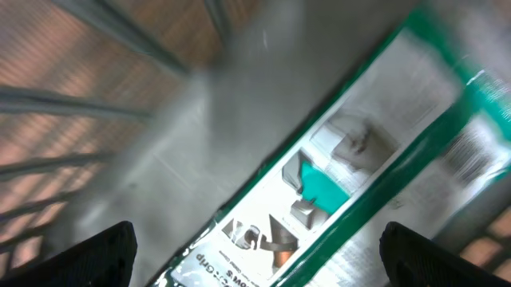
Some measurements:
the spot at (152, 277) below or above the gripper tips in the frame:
below
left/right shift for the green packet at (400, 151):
right by 0.104 m
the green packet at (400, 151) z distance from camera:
0.188 m
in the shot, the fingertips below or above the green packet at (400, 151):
below
